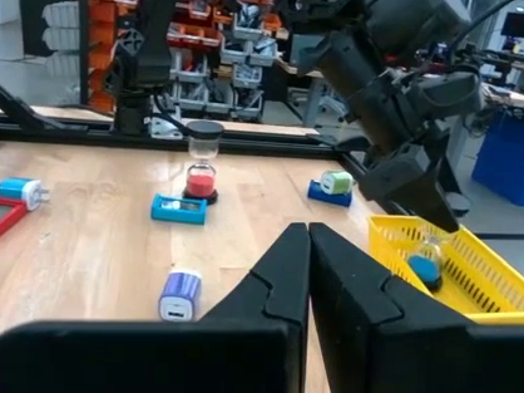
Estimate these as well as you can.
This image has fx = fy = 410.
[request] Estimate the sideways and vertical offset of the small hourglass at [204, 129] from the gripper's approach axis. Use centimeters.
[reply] To center the small hourglass at [204, 129] on the tool axis, the gripper moves 8.9 centimeters to the left and 7.9 centimeters down.
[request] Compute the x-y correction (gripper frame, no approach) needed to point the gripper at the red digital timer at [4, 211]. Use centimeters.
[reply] The alignment correction needed for the red digital timer at [4, 211] in the gripper's frame is 28.3 centimeters to the left and 13.3 centimeters down.
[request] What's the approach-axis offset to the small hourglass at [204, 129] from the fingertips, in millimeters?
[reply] Measured along the approach axis, the fingertips are short of the small hourglass at [204, 129] by 395 millimeters.
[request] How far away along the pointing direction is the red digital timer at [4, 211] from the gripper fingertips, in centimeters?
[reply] Only counting the approach direction, the red digital timer at [4, 211] is forward of the fingertip plane by 27.8 centimeters.
